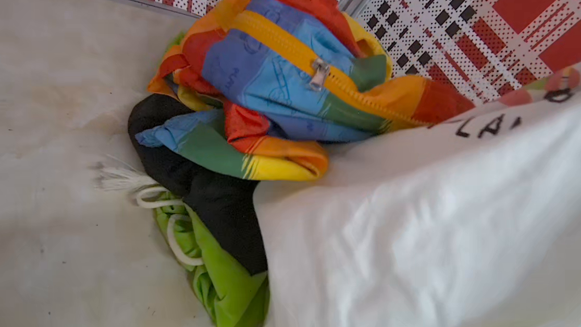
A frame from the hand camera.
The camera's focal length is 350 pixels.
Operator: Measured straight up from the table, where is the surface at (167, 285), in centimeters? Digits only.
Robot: 0.0
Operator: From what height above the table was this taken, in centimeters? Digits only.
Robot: 28.0
